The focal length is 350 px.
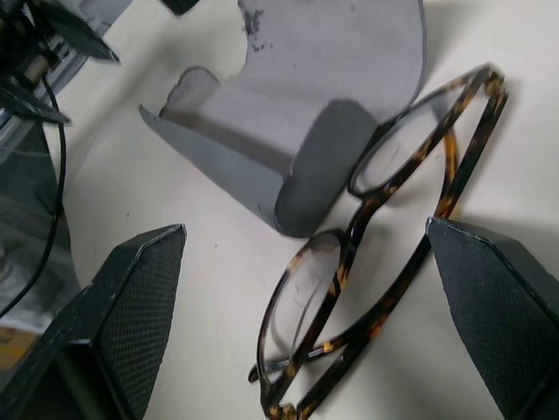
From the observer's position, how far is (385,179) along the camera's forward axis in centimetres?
13.6

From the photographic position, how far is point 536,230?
97 mm

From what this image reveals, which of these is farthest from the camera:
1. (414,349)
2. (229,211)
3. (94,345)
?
(229,211)

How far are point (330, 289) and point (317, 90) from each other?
0.367 ft

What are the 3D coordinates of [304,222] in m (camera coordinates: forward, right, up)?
(0.137, 0.011, -0.006)

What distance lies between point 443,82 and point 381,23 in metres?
0.04

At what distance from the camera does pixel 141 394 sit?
0.219 feet

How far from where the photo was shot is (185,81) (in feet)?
0.91

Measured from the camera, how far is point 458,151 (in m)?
0.12

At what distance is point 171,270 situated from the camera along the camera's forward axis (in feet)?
0.29

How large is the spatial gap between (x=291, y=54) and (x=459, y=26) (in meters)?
0.10

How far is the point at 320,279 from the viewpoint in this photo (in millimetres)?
132

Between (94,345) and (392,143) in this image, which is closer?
(94,345)

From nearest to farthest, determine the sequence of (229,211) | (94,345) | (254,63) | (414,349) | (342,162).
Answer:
(94,345), (414,349), (342,162), (229,211), (254,63)

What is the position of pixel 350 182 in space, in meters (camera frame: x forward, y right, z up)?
(0.140, 0.030, 0.010)

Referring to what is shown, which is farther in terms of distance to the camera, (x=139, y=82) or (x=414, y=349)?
(x=139, y=82)

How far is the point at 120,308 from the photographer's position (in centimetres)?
6.1

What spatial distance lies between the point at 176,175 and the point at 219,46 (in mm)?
134

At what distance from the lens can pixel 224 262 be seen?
0.544 feet

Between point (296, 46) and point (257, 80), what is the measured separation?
3.3 centimetres

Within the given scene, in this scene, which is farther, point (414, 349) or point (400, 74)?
point (400, 74)

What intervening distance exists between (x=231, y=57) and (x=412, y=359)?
24.7cm

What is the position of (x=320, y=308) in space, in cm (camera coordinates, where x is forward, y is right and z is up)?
(11.5, 1.5, -3.4)
